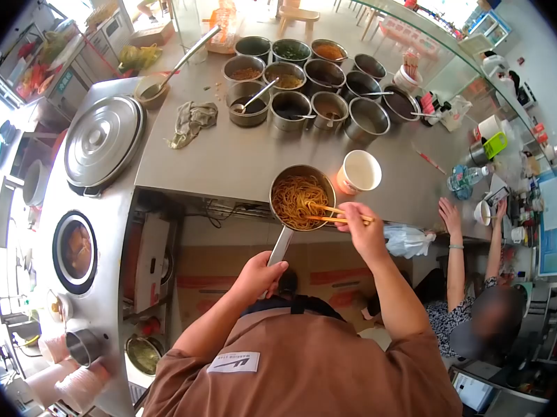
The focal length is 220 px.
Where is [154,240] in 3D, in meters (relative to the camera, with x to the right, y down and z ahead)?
(-0.575, 0.143, 0.868)

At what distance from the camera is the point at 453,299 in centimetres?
58.7

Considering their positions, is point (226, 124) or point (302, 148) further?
point (302, 148)

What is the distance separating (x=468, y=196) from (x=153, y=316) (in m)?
1.88

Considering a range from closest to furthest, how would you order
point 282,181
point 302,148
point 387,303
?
1. point 387,303
2. point 282,181
3. point 302,148

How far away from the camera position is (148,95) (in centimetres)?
66.7

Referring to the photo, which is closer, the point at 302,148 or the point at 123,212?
the point at 123,212

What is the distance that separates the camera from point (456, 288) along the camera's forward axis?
0.59 meters

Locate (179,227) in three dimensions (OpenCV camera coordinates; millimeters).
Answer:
(-635, 118, 1274)

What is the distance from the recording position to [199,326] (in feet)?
1.15

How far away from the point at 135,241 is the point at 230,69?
84.1cm

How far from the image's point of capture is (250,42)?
649 millimetres

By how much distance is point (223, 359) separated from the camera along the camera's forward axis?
0.24 meters

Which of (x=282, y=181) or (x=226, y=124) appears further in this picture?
(x=226, y=124)

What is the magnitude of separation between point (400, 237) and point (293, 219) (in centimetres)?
54.6

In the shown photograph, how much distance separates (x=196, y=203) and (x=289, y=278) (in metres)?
0.69

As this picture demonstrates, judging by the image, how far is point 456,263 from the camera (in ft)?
2.00

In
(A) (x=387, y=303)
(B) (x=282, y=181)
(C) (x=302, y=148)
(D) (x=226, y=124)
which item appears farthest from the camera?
(C) (x=302, y=148)

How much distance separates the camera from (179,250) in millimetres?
1291

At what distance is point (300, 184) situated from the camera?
22.29 inches

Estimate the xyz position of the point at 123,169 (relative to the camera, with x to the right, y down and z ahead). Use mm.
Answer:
(-559, -144, 619)

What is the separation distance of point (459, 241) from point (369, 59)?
83.8 cm

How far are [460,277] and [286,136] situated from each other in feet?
2.89
